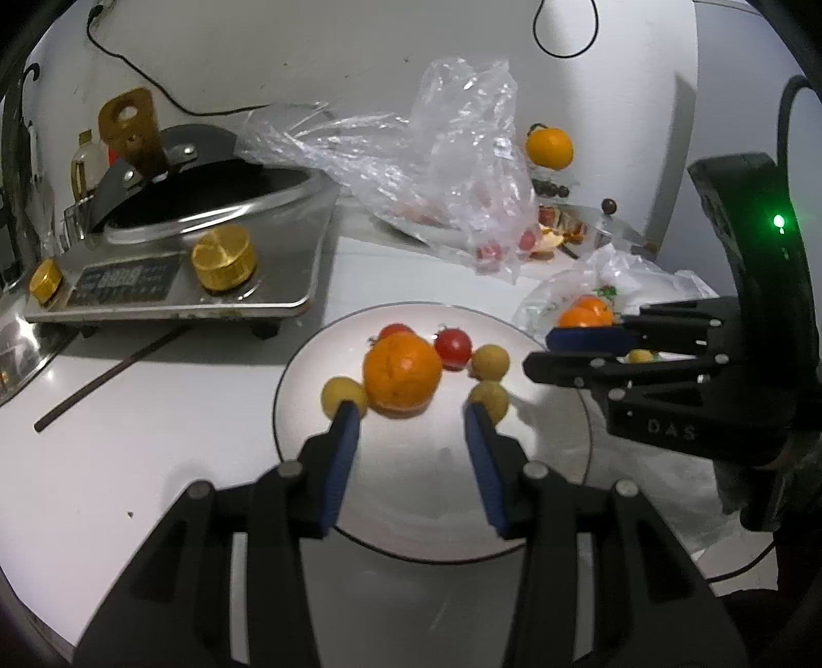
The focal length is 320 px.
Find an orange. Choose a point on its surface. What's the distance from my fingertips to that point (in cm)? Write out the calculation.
Where the fingertips would meet: pixel (408, 413), depth: about 13.1 cm
Orange: pixel (404, 367), depth: about 16.0 cm
Ahead = object depth - fingertip depth = 16.0 - 13.1 = 2.9 cm
Right of the fingertips: about -0.2 cm
Down from the fingertips: about -1.7 cm
Distance = sqrt(ahead^2 + right^2 + down^2) = sqrt(2.9^2 + (-0.2)^2 + (-1.7)^2) = 3.4 cm
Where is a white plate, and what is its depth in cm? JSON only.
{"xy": [412, 502], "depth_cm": 13.9}
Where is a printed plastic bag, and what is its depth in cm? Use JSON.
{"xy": [443, 174], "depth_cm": 31.8}
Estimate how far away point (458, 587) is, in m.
0.109
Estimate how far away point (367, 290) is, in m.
0.305
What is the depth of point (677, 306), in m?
0.142
